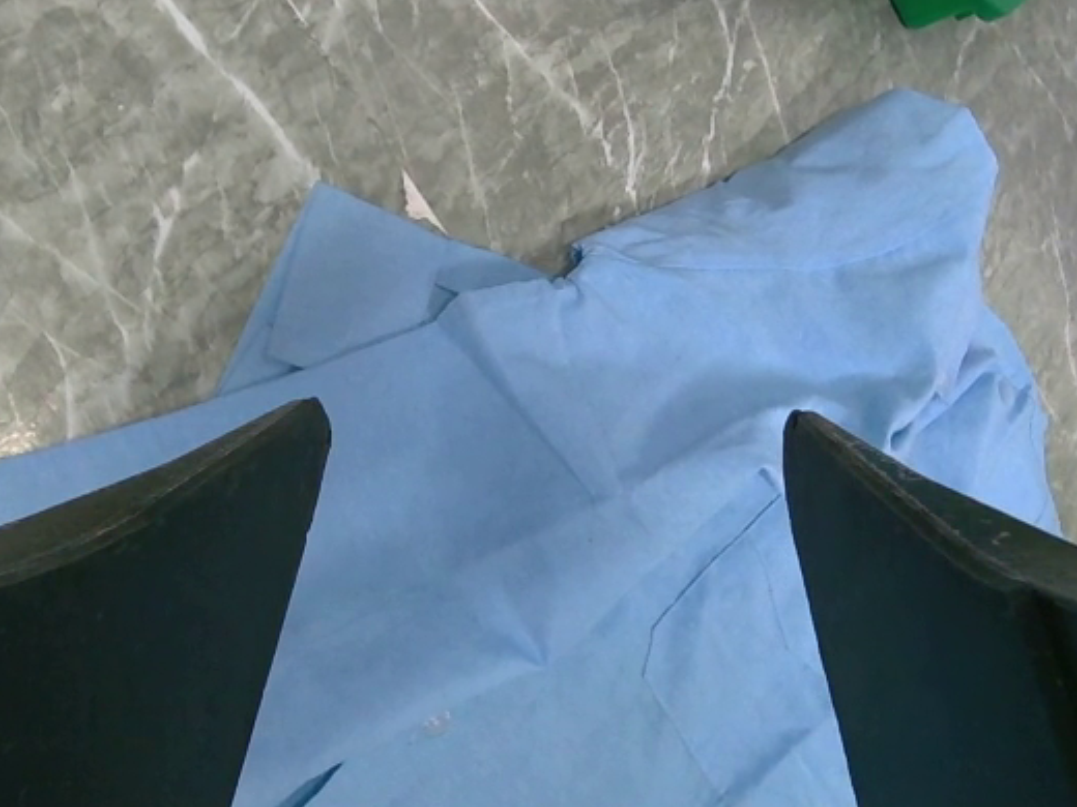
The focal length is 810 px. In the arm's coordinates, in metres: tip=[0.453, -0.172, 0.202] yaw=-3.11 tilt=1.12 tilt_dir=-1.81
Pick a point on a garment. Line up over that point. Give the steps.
Garment: at (547, 617)
Spot straight below the gripper: (345, 441)
Error right in the image: about 0.070 m
Error up in the image: about -0.063 m
Image right, in the arm's axes = (cos(yaw), sin(yaw)) = (cos(-3.11), sin(-3.11)) = (-1.000, -0.032)
Image up, in the arm's axes = (-sin(yaw), cos(yaw)) = (0.032, -1.000)
Move = error right * image right + error up * image up = 0.070 * (-1.000, -0.032) + (-0.063) * (0.032, -1.000) = (-0.072, 0.061) m
Target = tip + move = (0.453, -0.172) + (-0.072, 0.061) = (0.381, -0.111) m
Length of the move = sqrt((-0.072)^2 + 0.061^2) = 0.094 m
Lined up before moving (within 0.02 m)? 0.094 >= 0.02, so no
